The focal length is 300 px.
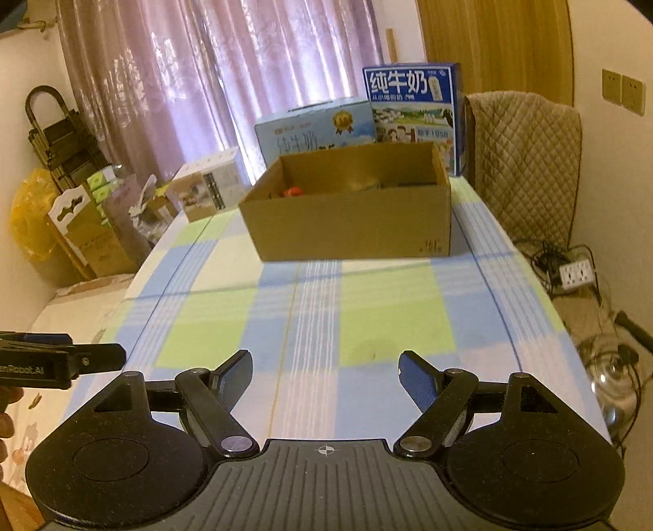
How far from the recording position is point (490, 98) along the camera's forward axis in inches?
23.83

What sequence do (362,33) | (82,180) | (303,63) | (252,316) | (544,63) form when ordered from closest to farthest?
(252,316), (544,63), (362,33), (303,63), (82,180)

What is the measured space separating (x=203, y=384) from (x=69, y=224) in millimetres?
1513

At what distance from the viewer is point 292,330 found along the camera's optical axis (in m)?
0.424

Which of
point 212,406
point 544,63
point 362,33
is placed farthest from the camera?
point 362,33

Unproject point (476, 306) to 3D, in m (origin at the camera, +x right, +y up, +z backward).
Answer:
(0.206, -0.033, -0.384)

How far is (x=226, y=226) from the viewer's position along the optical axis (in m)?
0.695

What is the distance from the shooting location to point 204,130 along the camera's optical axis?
58.17 inches

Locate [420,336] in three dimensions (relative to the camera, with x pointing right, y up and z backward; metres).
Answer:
(0.120, -0.068, -0.371)

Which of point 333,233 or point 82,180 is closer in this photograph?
point 333,233

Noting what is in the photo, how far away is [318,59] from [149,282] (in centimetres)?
133.0

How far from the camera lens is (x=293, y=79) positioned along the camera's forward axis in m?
1.329

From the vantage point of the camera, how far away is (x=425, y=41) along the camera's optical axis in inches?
22.05

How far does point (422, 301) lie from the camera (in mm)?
414

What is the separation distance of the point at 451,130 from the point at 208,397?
0.710m

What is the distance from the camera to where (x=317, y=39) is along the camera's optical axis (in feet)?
3.800

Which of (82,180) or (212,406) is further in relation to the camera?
(82,180)

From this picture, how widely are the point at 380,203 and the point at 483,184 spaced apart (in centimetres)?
50.3

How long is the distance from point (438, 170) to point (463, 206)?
0.121 m

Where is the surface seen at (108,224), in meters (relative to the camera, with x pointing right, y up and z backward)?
(-0.934, 0.250, -1.049)

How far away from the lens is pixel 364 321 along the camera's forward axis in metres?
0.412

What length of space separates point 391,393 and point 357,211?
259mm

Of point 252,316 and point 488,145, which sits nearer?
point 252,316
